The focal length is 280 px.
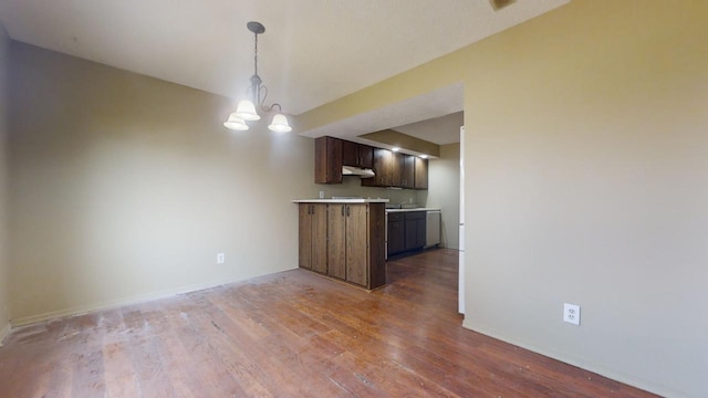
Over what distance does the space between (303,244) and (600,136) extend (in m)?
3.61

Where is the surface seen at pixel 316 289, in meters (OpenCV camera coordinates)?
(-0.45, 1.09, 3.34)

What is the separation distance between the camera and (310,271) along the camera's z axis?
13.5 feet

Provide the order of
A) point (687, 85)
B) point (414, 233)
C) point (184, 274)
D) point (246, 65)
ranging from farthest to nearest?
point (414, 233), point (184, 274), point (246, 65), point (687, 85)

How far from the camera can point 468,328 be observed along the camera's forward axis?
2307mm

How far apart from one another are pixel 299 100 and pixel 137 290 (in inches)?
112

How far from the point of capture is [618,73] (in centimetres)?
167

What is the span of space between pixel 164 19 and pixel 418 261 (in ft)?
14.7

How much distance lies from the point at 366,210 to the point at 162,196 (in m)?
2.31

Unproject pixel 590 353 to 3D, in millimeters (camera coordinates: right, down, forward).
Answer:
(1493, 975, 1743)

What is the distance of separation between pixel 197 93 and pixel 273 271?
2534 millimetres

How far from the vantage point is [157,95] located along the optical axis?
3029mm

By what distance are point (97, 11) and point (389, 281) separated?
3.75m

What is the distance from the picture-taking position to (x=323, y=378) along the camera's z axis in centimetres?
167

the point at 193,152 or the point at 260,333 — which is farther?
the point at 193,152

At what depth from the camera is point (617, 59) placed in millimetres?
1672

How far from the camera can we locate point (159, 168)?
306cm

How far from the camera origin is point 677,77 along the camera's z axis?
4.93ft

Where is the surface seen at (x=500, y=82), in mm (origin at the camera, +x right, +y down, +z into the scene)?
(1146, -912, 2156)

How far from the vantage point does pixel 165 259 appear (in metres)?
3.10

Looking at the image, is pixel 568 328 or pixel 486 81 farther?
pixel 486 81

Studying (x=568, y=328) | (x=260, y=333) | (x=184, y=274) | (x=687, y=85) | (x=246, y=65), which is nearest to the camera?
(x=687, y=85)

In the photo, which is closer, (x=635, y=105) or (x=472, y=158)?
(x=635, y=105)
